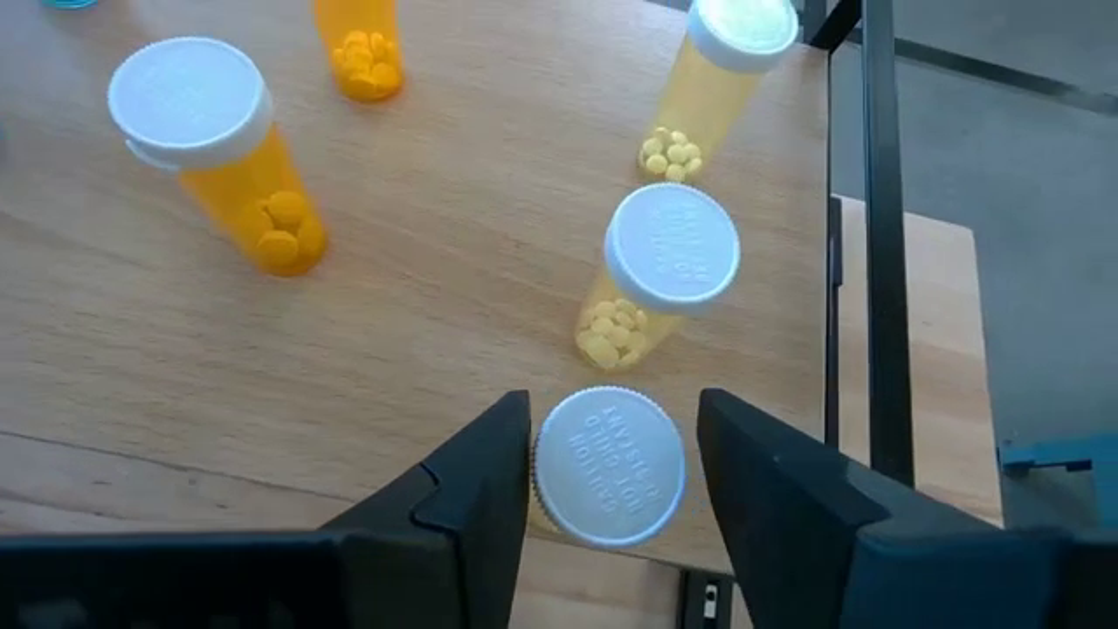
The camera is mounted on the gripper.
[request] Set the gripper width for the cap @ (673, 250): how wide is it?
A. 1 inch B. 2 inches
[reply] A
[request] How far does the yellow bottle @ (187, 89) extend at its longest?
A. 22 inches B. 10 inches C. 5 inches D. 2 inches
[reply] D
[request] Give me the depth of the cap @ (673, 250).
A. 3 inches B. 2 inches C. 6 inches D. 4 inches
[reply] D
